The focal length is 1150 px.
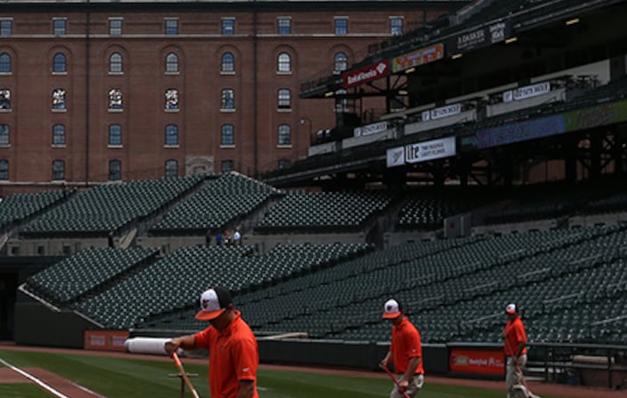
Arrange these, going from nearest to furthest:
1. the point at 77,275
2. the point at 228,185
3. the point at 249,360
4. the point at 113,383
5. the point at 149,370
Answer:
the point at 249,360 < the point at 113,383 < the point at 149,370 < the point at 77,275 < the point at 228,185

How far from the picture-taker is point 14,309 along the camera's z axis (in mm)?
60574

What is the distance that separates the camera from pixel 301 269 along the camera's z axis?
5726 centimetres

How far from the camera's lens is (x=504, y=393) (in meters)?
29.2

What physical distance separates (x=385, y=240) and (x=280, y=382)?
3164 centimetres

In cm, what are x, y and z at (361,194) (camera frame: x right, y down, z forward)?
(279, -23, 6942)

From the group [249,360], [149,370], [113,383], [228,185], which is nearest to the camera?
[249,360]

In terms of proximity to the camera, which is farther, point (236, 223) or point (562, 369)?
point (236, 223)

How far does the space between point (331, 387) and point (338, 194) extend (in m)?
40.0

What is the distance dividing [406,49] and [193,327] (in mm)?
25399

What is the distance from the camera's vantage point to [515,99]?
5992cm

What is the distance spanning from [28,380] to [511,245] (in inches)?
926

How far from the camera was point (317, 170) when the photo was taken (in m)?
70.5

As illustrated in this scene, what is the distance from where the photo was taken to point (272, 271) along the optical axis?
57.7 meters

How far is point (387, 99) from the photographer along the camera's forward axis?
79.8m

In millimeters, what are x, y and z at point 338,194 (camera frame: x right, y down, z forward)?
(1441, -235, 69810)

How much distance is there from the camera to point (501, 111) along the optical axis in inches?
2386

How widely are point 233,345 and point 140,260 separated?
54233 millimetres

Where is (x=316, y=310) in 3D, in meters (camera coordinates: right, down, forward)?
(0.08, 4.57, 47.38)

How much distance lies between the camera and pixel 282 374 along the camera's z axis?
3567cm

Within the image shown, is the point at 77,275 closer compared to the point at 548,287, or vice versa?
the point at 548,287

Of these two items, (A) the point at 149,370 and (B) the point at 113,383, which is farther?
(A) the point at 149,370

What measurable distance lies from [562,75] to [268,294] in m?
18.3
